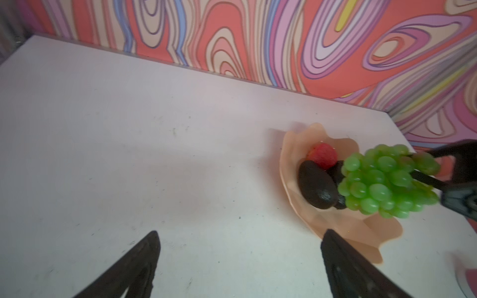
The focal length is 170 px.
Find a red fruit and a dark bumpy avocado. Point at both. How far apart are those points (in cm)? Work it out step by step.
Red fruit: pixel (323, 154), depth ≈ 34.0 cm
Dark bumpy avocado: pixel (317, 185), depth ≈ 30.9 cm
Gap across the image ≈ 5.9 cm
Depth gap = 34.0 - 30.9 = 3.1 cm
Straight-line distance = √(gap across the image² + depth gap²) = √(5.9² + 3.1²) = 6.7 cm
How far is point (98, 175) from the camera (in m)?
0.257
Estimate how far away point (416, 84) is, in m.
0.631
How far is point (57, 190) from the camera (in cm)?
23.2
